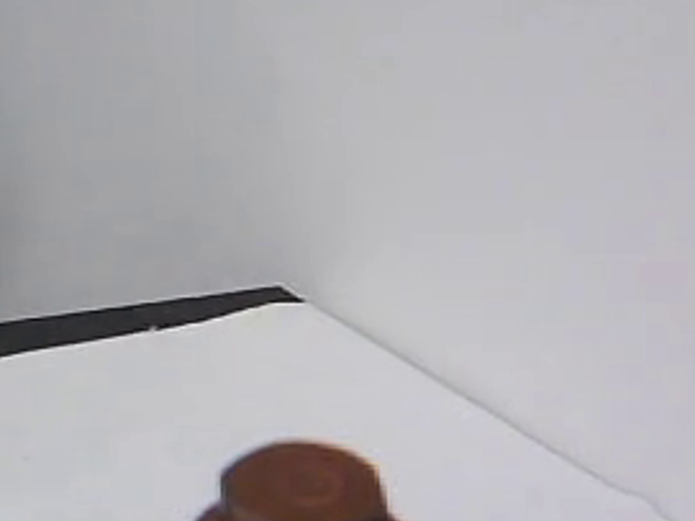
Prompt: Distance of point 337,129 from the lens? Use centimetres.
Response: approximately 89.3 centimetres

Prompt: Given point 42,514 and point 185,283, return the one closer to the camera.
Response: point 42,514

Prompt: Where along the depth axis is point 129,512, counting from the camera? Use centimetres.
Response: approximately 58.5 centimetres

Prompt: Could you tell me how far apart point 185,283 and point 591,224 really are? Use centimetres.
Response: approximately 34.6 centimetres

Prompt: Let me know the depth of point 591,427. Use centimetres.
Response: approximately 80.6 centimetres

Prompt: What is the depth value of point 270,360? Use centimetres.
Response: approximately 80.8 centimetres

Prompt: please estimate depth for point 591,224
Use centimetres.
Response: approximately 79.1 centimetres

